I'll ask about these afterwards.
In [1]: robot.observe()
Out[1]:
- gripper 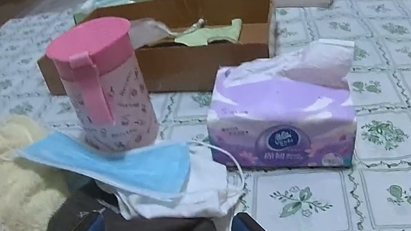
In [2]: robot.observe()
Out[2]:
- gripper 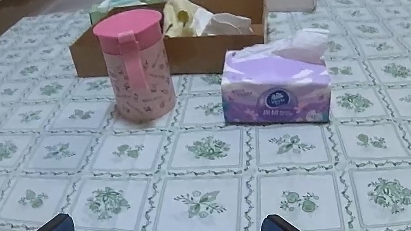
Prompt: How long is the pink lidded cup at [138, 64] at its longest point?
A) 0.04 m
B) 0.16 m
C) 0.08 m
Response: B)

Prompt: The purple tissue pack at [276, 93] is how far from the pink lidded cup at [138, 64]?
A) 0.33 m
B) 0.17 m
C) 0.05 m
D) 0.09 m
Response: B)

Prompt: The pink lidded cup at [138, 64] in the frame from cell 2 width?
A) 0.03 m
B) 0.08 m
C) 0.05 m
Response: B)

